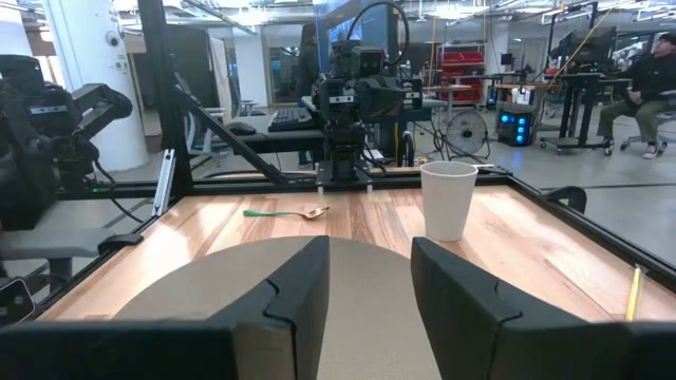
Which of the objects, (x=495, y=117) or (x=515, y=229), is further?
(x=495, y=117)

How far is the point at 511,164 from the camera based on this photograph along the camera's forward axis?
399.4 centimetres

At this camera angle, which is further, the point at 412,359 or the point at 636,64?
the point at 636,64

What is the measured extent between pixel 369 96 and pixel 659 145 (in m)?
4.965

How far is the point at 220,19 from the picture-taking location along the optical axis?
441.1 centimetres

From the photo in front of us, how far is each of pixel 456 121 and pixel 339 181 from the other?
13.251 ft

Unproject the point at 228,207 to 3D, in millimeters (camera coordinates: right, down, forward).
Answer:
(-222, 32, 691)

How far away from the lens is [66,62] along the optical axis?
3275 mm

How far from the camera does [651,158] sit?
12.853ft

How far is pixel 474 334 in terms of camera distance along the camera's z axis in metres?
0.067

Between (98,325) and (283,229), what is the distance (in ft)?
1.817

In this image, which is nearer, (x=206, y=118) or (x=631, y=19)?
(x=206, y=118)

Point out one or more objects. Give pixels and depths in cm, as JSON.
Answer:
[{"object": "cup", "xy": [449, 201], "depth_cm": 49.2}, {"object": "spoon", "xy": [285, 213], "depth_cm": 64.9}]

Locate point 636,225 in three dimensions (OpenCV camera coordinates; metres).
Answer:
(2.096, 0.240, 2.409)

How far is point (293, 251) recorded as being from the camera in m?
0.506

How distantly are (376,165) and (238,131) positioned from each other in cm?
50.8

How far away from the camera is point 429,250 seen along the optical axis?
9.4 centimetres

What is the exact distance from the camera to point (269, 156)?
115.2 cm
